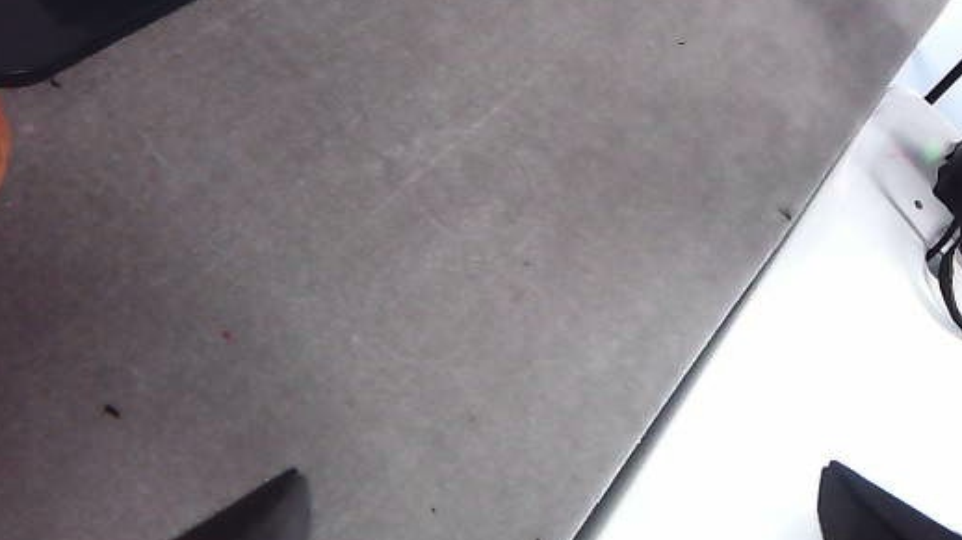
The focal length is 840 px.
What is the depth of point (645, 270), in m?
0.390
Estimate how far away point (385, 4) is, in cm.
37.8
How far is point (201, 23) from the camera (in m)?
0.336
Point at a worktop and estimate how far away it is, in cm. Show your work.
Position in the image: (444, 212)
Opposite edges: (178, 11), (688, 364)
Apparent size = sqrt((688 - 178)^2 + (364 - 11)^2) = 620 px
Physical size ≈ 25.7 cm
Depth = focal length * physical size / apparent size = 840 * 25.7 / 620 = 34.8 cm
